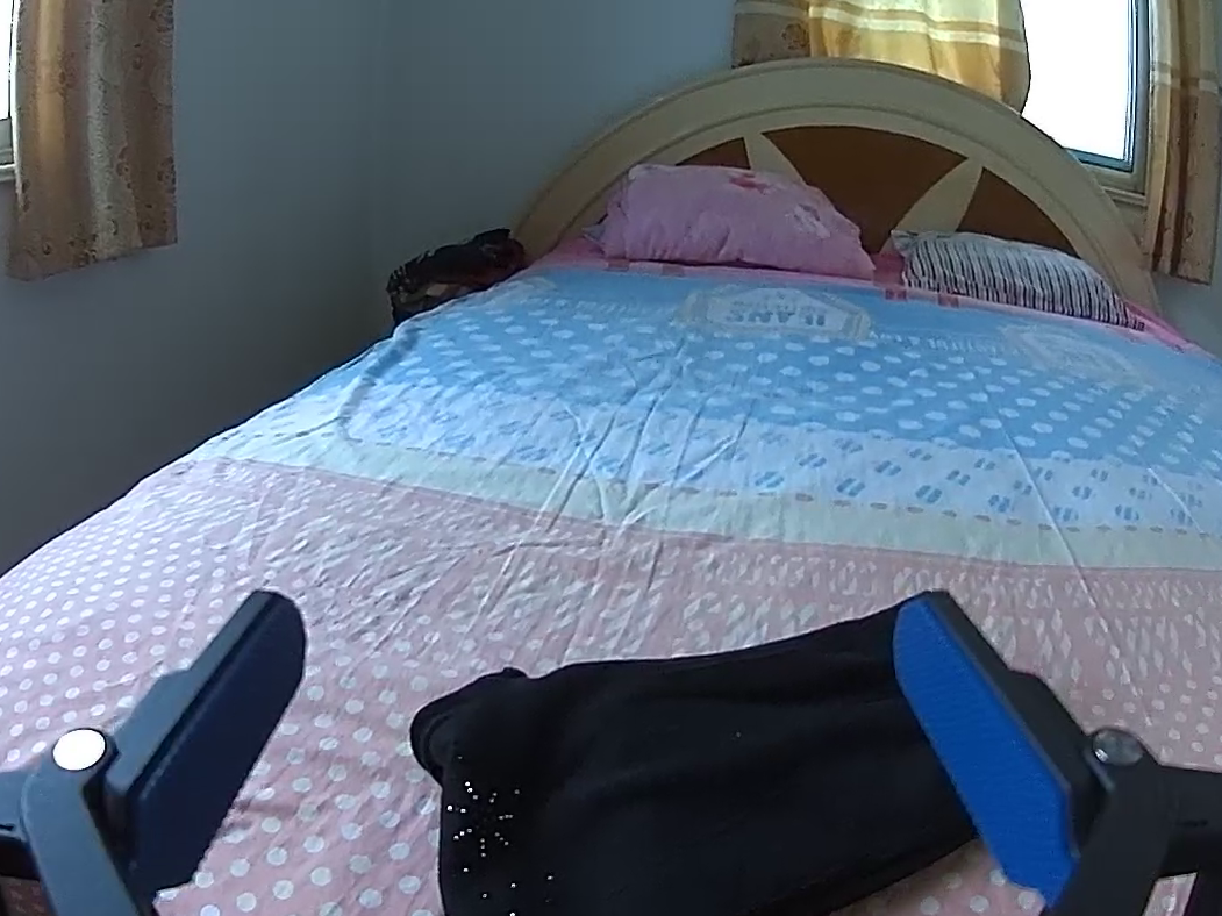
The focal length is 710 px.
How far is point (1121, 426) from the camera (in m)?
0.75
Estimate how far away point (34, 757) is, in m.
0.25
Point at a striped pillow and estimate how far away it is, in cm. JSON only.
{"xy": [987, 269], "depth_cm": 148.6}
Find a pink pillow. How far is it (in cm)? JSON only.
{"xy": [704, 216], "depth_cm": 149.9}
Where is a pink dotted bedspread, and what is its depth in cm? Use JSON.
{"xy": [431, 563], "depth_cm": 47.5}
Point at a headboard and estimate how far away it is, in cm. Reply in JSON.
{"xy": [904, 148], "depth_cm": 171.6}
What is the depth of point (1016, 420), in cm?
76.2
